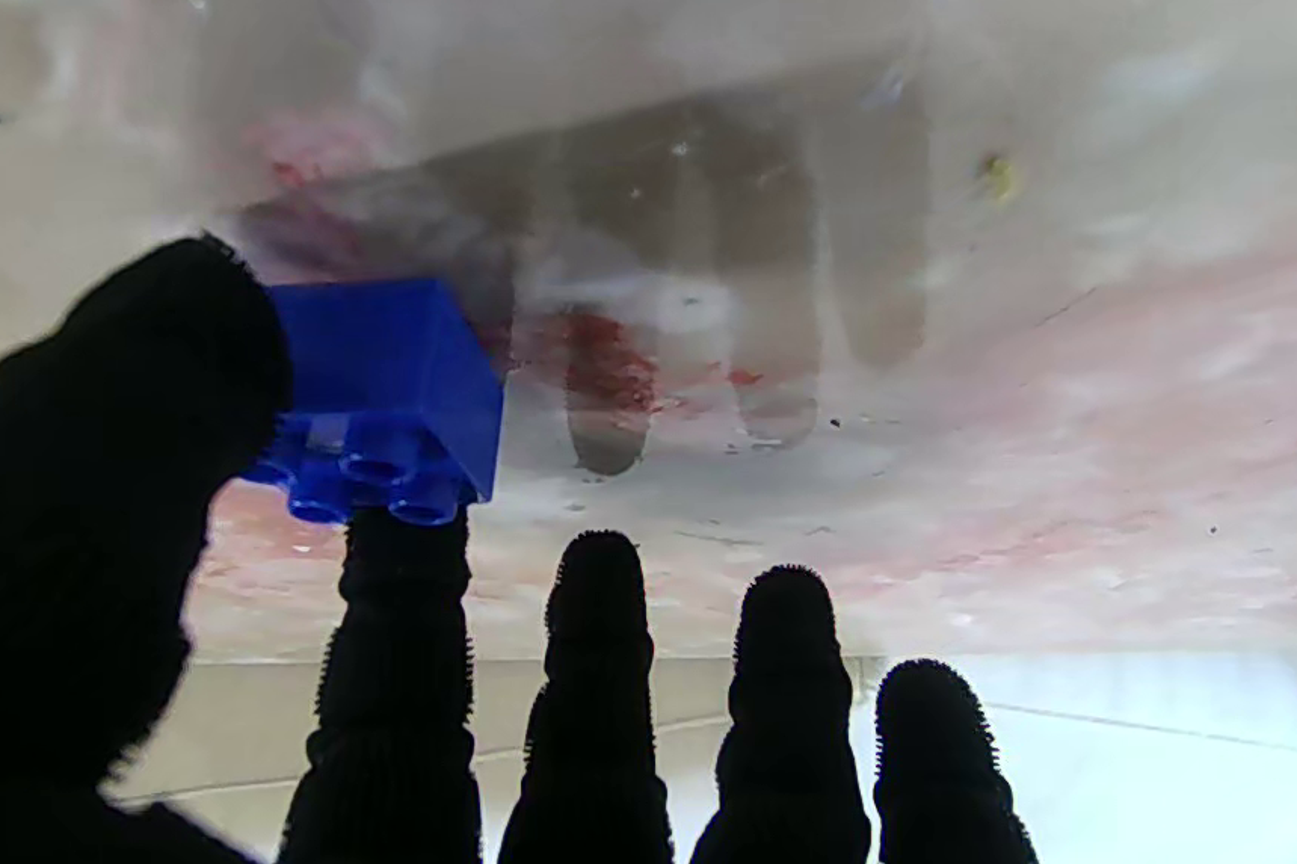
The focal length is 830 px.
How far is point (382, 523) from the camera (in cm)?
13.2
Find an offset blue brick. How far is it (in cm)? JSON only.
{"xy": [387, 432], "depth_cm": 10.7}
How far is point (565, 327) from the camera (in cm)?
12.1
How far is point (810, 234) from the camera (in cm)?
10.0
